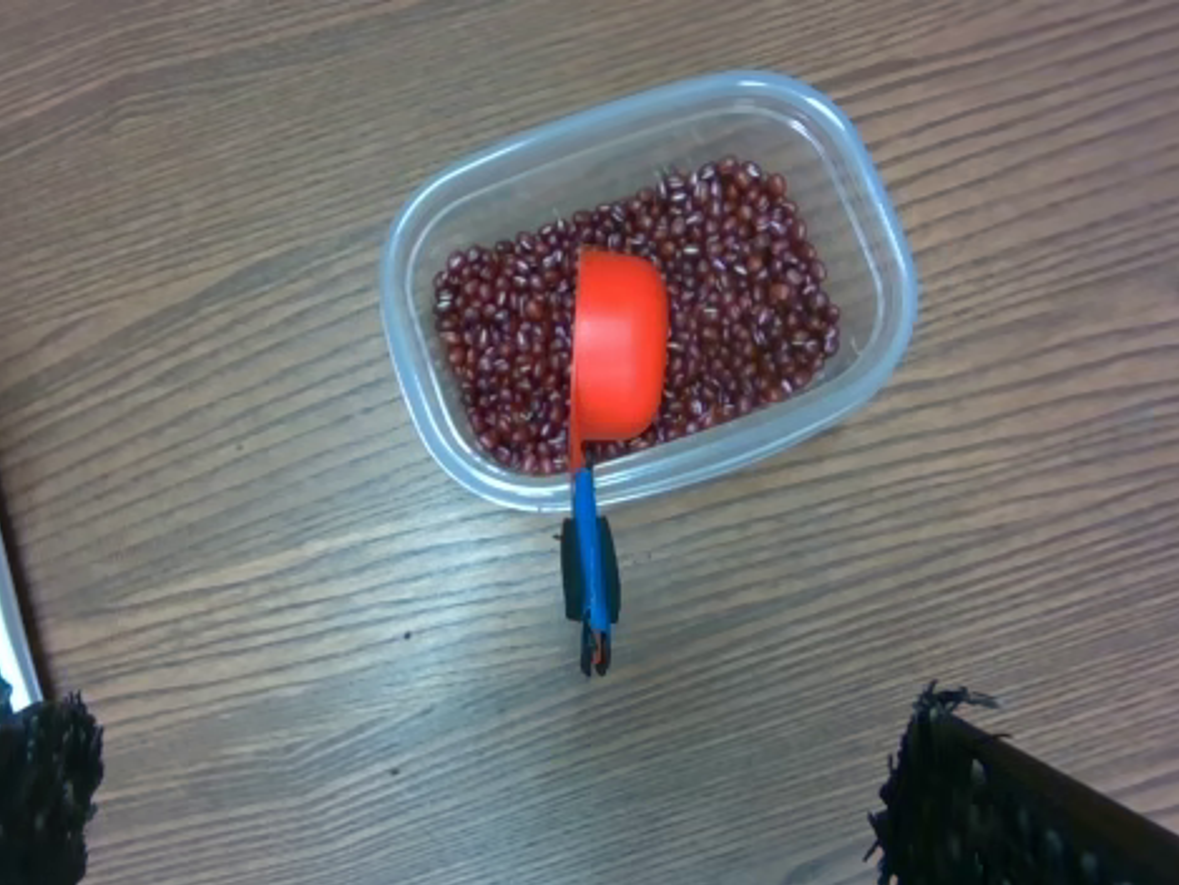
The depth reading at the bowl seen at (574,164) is 10.7 inches.
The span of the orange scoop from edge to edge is 1.1 inches.
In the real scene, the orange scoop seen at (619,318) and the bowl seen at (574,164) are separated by 2.3 inches, point to point.
